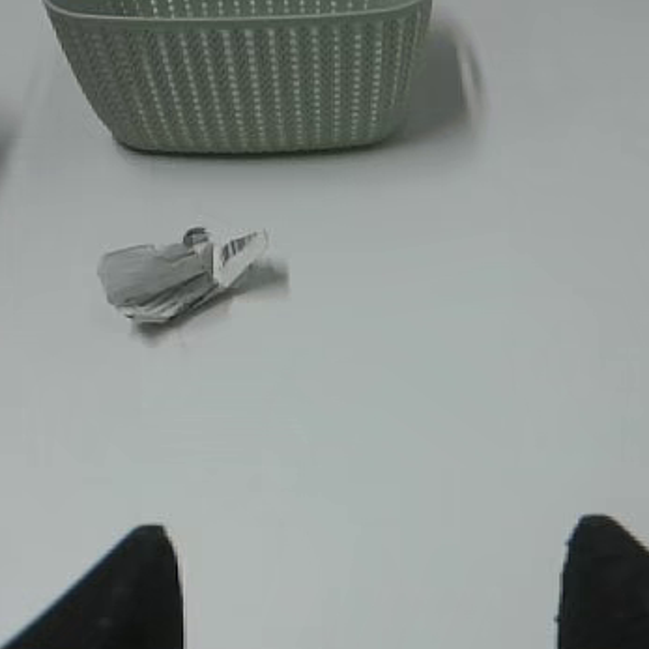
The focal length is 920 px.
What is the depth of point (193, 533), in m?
0.363
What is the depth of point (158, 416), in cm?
39.7
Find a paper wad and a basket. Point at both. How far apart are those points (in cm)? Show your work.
Paper wad: pixel (173, 274), depth ~ 42.2 cm
Basket: pixel (242, 73), depth ~ 44.5 cm
Difference in the image plane ~ 10.4 cm
Depth difference = 44.5 - 42.2 = 2.3 cm
Straight-line distance = sqrt(difference in the image plane**2 + depth difference**2) = sqrt(10.4**2 + 2.3**2) = 10.7 cm
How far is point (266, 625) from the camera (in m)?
0.340
